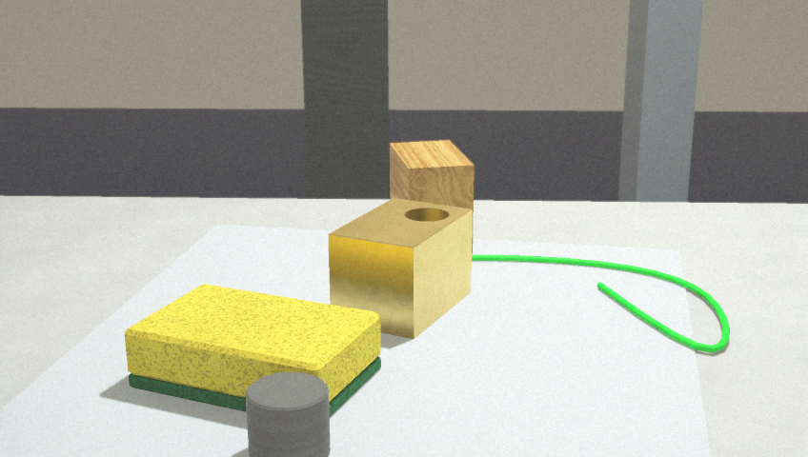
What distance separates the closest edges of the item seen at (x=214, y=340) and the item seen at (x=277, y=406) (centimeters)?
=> 0.6
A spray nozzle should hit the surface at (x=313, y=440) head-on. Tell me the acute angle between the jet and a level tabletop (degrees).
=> 0
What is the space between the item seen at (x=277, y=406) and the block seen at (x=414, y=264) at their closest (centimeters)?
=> 10.2
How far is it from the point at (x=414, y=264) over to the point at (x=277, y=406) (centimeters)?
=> 13.3
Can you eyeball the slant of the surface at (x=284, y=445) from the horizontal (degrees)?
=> 90
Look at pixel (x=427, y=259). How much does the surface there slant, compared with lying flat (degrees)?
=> 90
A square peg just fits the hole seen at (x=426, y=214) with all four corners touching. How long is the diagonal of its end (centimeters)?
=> 2.4
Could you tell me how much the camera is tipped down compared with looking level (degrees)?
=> 18
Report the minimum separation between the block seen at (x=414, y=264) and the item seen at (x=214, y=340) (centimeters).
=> 3.5
